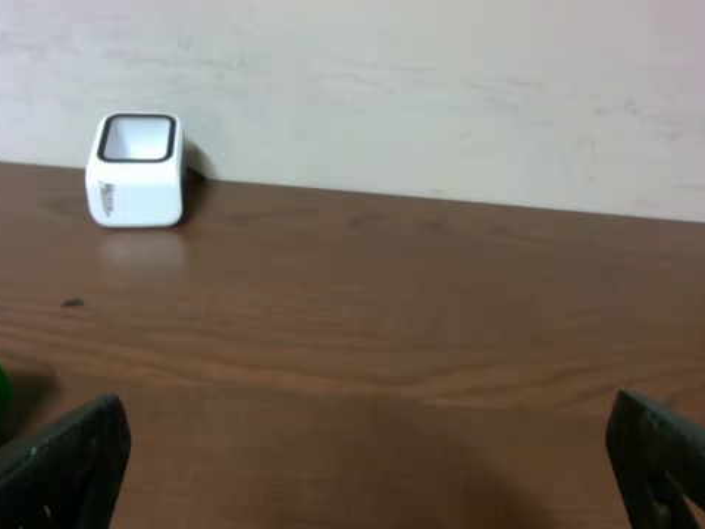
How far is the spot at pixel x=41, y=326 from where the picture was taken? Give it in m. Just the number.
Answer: 0.349
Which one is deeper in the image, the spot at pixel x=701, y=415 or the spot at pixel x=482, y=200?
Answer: spot at pixel x=482, y=200
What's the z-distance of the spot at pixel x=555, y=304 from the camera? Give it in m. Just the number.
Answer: 0.415
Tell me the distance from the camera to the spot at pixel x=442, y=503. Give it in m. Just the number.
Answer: 0.251
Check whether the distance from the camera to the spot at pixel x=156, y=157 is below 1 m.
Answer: Yep
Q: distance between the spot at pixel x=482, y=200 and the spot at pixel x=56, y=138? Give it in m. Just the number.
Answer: 0.534
